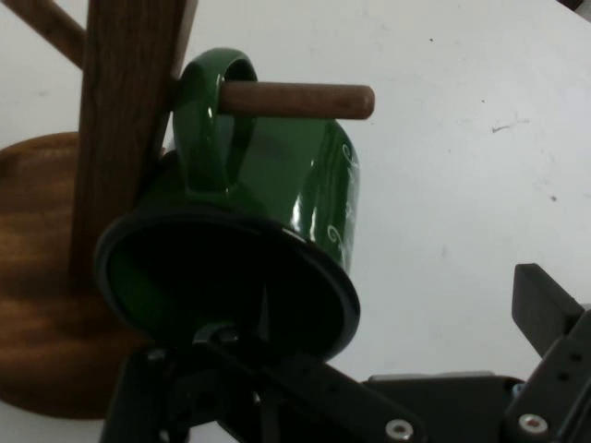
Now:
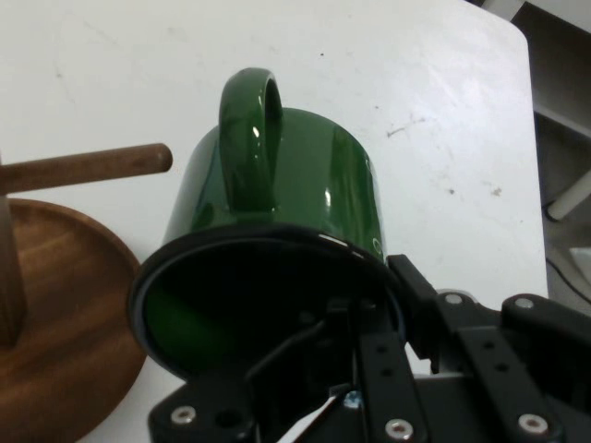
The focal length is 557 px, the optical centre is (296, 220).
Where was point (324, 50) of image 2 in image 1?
[434, 36]
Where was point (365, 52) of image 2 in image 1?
[473, 44]
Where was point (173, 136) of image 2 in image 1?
hidden
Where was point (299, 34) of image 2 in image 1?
[410, 16]
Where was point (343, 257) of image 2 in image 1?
moved
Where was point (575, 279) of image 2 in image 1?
out of view
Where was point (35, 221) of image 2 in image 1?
hidden
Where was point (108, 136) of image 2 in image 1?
hidden
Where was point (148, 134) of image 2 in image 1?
hidden
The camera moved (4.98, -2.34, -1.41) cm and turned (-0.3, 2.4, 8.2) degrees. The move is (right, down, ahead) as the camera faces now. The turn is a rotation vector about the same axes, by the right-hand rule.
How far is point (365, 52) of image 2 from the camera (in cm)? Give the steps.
Same point in image 1: (473, 44)
Lens distortion: small
Corrected for the turn = (473, 44) rotated by (0.3, -2.4, -8.2) degrees = (421, 21)
Disparity in x = 421 − 365 = 56 px
Pixels from centre = 421 − 296 = 125 px
Depth = (focal length × move right − pixels from centre × move ahead) / disparity = (557 × 4.98 − 125 × (-1.41)) / 56 = (2773.86 − (-176.25)) / 56 = 2950.11 / 56 = 52.7 cm
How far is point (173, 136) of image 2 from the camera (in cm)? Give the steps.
Same point in image 1: hidden, so can't triangulate
Estimated depth ≈ 39.4 cm
